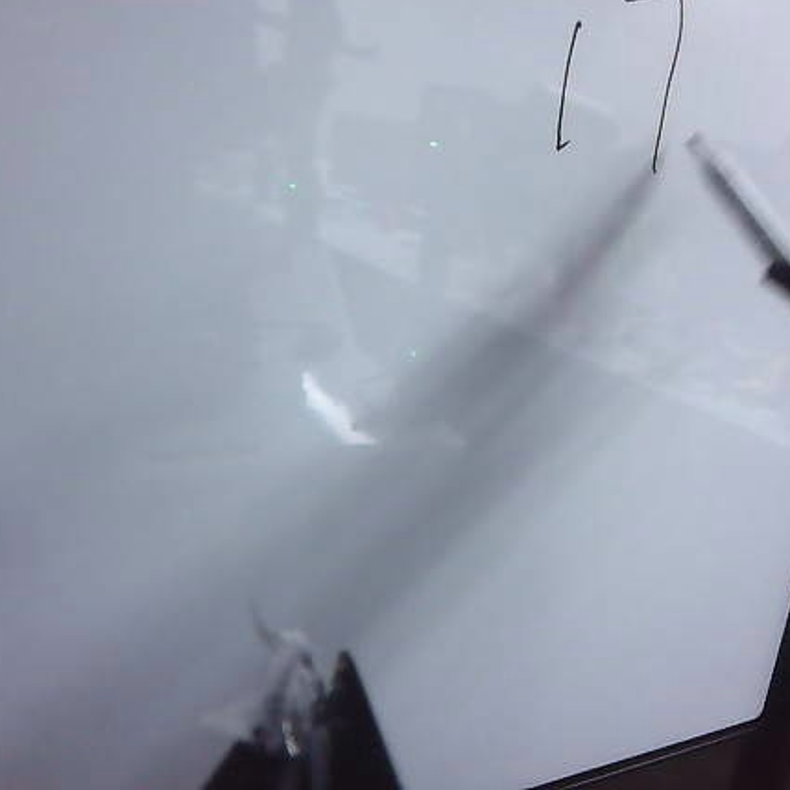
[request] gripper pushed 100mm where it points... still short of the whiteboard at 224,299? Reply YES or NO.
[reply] YES.
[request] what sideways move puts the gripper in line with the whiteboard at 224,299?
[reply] 78mm left.
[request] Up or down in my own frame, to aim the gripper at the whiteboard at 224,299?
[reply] Down.
